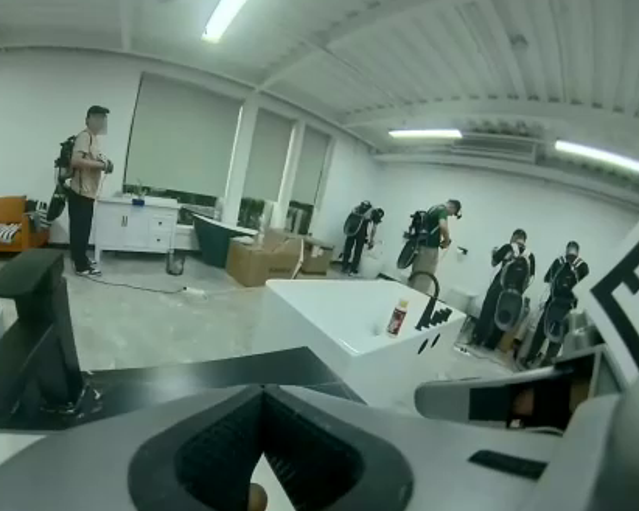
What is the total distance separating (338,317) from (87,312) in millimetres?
1805

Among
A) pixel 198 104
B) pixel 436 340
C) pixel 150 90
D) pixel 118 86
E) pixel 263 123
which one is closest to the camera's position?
pixel 436 340

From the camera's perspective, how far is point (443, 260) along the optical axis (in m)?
4.172

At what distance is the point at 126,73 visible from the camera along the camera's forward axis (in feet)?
6.417

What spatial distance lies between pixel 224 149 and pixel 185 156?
1.991ft

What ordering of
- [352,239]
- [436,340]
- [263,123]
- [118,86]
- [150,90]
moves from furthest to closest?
[352,239], [263,123], [150,90], [118,86], [436,340]

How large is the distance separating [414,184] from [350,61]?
276.1 cm

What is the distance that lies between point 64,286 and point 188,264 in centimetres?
295.3

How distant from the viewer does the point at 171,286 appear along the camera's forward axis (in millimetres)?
1996

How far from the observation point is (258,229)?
13.115 ft

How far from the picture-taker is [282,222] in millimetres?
4110

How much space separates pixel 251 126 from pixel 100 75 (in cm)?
225.1

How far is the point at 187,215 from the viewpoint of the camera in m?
3.109

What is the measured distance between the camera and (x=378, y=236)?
519.9 centimetres

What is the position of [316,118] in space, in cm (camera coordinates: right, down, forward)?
(3.1, -243.6, 396.6)

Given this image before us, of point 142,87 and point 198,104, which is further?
point 198,104

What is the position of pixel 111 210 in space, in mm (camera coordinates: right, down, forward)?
(-2267, -563, 1944)

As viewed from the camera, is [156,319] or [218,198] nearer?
[156,319]

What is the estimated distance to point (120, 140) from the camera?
7.170 ft

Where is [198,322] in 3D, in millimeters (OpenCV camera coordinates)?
(-917, 519, 1591)

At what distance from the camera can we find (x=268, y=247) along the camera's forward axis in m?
2.731

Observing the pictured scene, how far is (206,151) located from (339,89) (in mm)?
2149

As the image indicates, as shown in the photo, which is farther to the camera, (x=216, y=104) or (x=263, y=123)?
(x=263, y=123)
